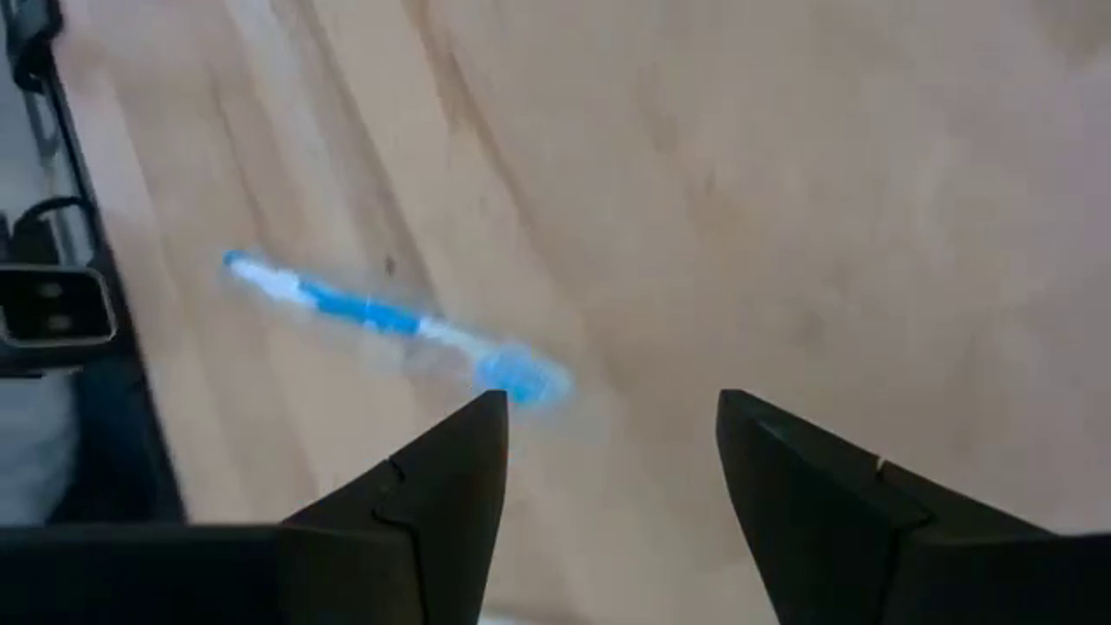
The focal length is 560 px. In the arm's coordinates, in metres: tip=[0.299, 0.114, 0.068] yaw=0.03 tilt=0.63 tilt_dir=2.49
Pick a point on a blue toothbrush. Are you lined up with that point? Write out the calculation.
Blue toothbrush: at (391, 325)
Going straight down, the gripper lands at: (709, 382)
Offset right in the image ≈ -0.123 m
Offset up in the image ≈ 0.017 m
Image right, in the arm's axes = (cos(yaw), sin(yaw)) = (cos(0.03), sin(0.03)) = (1.000, 0.030)
Image up, in the arm's axes = (-sin(yaw), cos(yaw)) = (-0.030, 1.000)
Move = offset right · image right + offset up · image up = -0.123 · (1.000, 0.030) + 0.017 · (-0.030, 1.000) = (-0.124, 0.013) m
New position = tip + move = (0.299, 0.114) + (-0.124, 0.013) = (0.175, 0.127) m
Distance to move = √((-0.124)² + 0.013²) = 0.125 m
Lined up (within 0.02 m)? 0.125 ≥ 0.02, so no
